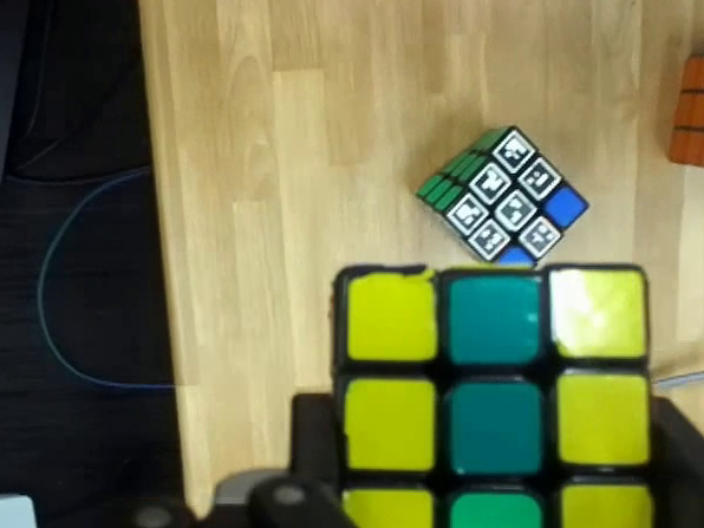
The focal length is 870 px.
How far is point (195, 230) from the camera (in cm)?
47.6
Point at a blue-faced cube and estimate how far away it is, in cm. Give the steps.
Pixel: (500, 193)
Edges: (461, 154), (552, 247)
Span in the image = √((552 - 461)² + (247 - 154)²) = 130 px
Actual span ≈ 6.6 cm
Depth = focal length · actual span / span in the image = 870 · 6.6 / 130 = 44.2 cm
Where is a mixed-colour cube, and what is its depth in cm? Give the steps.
Pixel: (489, 356)
Edges: (341, 431), (649, 420)
Span in the image = √((649 - 341)² + (431 - 420)²) = 308 px
Actual span ≈ 5.4 cm
Depth = focal length · actual span / span in the image = 870 · 5.4 / 308 = 15.3 cm
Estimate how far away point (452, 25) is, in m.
0.454
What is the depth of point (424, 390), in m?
0.150
